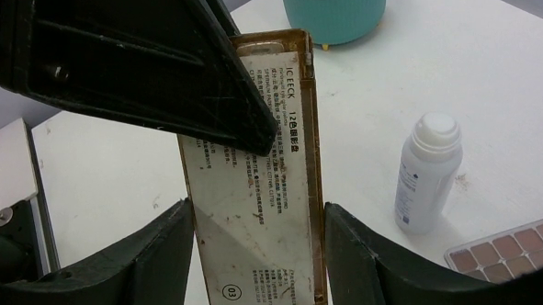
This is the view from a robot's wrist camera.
- TCP lateral offset to the palette: Right: 0.22 m
- end effector approach distance the white bottle: 0.09 m
- the white bottle lateral side vs the fingertips: Right
